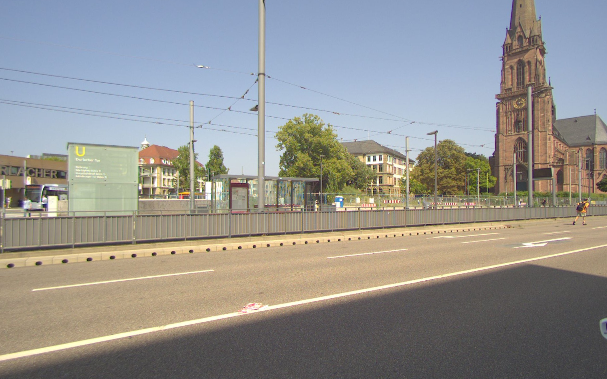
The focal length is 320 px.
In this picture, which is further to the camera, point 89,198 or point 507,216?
point 507,216

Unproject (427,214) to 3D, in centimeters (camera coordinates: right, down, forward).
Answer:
(620, 122, 1629)

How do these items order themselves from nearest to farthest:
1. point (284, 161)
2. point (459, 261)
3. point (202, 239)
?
point (459, 261), point (202, 239), point (284, 161)

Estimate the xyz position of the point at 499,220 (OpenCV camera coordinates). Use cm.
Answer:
(1192, 182, 1979)

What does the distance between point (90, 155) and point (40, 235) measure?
11374mm

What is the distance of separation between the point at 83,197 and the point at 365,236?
1533cm

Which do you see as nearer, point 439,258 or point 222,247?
point 439,258

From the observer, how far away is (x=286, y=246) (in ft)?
33.1

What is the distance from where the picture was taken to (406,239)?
11906mm

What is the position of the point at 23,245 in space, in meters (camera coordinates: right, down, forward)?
(-7.21, 1.39, 8.28)

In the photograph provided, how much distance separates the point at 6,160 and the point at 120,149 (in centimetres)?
4470

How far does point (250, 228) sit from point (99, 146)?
40.8ft

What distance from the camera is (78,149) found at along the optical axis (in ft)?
57.8

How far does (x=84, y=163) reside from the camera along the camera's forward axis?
696 inches

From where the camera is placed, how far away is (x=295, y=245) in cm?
1014

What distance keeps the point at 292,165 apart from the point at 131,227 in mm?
64595

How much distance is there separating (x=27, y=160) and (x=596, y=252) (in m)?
67.1

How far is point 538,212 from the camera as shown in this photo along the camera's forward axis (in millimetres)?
22703

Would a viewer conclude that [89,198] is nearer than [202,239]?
No

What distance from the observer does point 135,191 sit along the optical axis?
18.9 metres

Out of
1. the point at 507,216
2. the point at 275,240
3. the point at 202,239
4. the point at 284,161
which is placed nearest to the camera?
the point at 202,239

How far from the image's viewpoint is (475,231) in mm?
14626

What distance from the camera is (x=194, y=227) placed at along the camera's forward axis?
10221 mm
